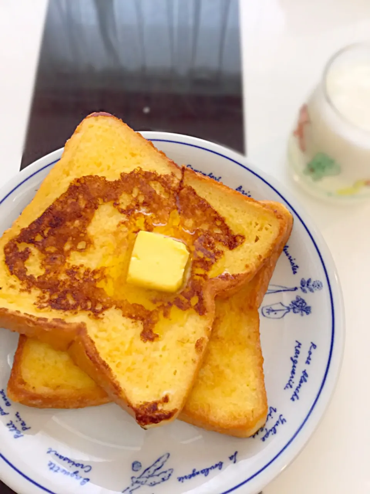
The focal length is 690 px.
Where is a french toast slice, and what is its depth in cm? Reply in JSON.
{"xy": [216, 377], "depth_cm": 33.1}
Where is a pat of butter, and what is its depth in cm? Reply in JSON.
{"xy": [157, 262], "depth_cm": 32.5}
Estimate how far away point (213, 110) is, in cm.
40.4
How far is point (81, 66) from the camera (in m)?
0.417
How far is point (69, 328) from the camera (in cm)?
32.1
